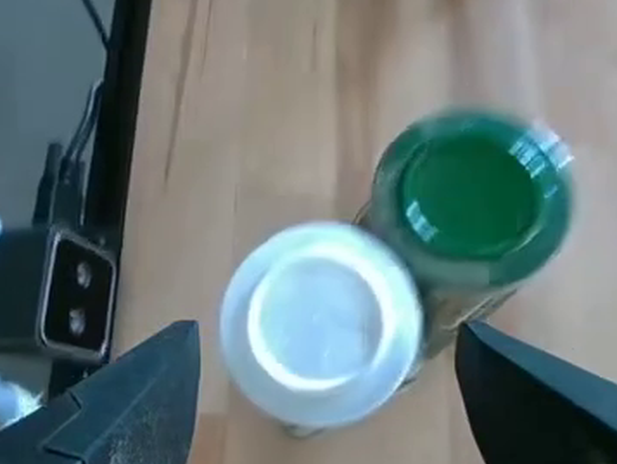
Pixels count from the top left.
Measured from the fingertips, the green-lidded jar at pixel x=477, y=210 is 0.05 m away.
